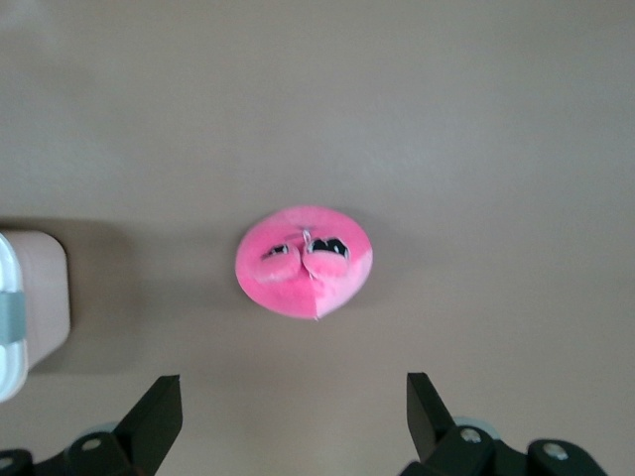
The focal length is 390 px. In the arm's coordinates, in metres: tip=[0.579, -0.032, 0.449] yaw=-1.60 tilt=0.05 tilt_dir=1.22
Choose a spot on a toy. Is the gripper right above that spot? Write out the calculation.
Toy: pixel (305, 258)
Going straight down, the gripper lands at: (319, 269)
Error right in the image ≈ -0.016 m
Error up in the image ≈ 0.011 m
Image right, in the arm's axes = (cos(yaw), sin(yaw)) = (cos(-1.60), sin(-1.60)) = (-0.029, -1.000)
Image up, in the arm's axes = (-sin(yaw), cos(yaw)) = (1.000, -0.029)
Move = error right · image right + error up · image up = -0.016 · (-0.029, -1.000) + 0.011 · (1.000, -0.029) = (0.011, 0.016) m
New position = tip + move = (0.579, -0.032) + (0.011, 0.016) = (0.590, -0.016) m
Length of the move = √(0.011² + 0.016²) = 0.019 m
Lined up (within 0.02 m)? 0.019 < 0.02, so yes
